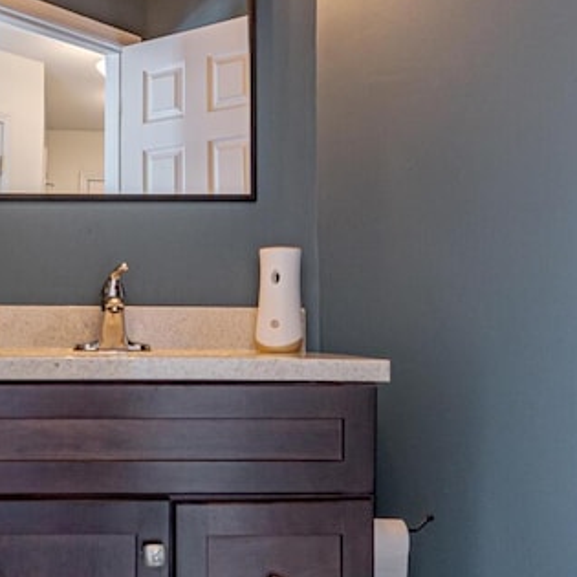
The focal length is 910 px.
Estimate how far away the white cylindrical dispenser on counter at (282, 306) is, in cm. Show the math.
Endpoints: (279, 247), (278, 354)
Physical size ~ 21.0 cm
Size in the image = sqrt((279 - 278)**2 + (354 - 247)**2) = 107 px
Depth = focal length * physical size / size in the image = 910 * 21.0 / 107 = 178.6 cm
